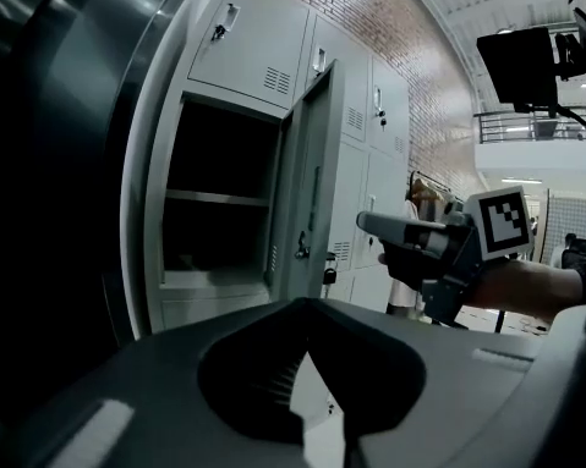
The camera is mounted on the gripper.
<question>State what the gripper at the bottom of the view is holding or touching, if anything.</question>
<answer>Nothing visible.</answer>
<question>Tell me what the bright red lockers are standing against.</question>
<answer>The lockers are grey rather than bright red, and they stand against a brick wall.</answer>
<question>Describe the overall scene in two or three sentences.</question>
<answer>A wide-angle view shows a bank of grey metal lockers against a brick wall in a large indoor space with a high ceiling. One locker door stands open, and a gloved hand on the right holds a device with a black-and-white square marker. Clothes hang on a rack in the background, and a railed upper level is visible beyond.</answer>
<question>Depth comparison between the spot located at (218, 197) and the point at (428, 77): which is farther? Answer in JSON.</question>
<answer>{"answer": "point at (428, 77)"}</answer>
